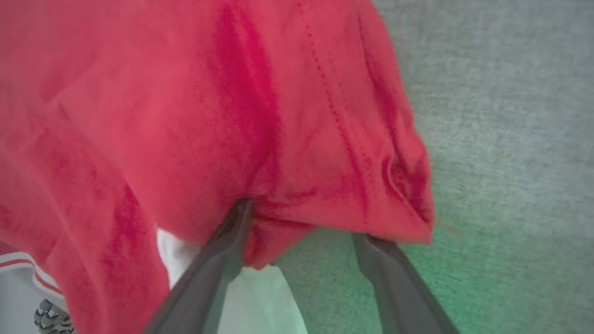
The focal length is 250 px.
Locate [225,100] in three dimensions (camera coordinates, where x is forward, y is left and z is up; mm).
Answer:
(93, 27, 25)

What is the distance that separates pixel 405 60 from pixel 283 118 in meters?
0.047

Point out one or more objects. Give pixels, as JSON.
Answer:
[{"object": "garment", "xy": [174, 106]}]

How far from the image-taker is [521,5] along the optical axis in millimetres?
74

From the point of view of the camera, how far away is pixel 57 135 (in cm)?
12.3

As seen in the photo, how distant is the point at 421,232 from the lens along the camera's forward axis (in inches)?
3.22

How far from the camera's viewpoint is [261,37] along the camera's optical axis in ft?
0.284

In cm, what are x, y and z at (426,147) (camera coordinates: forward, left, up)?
(8.2, -4.3, 0.6)

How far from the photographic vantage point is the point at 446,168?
83 mm

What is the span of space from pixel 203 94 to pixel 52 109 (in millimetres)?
93

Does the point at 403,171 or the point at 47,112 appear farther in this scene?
the point at 47,112

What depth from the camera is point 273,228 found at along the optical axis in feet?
0.314

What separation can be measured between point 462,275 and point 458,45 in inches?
3.09

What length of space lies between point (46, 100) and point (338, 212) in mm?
154

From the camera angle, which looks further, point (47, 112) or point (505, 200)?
point (47, 112)

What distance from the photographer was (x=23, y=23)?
12.1cm

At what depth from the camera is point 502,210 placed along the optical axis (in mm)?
80
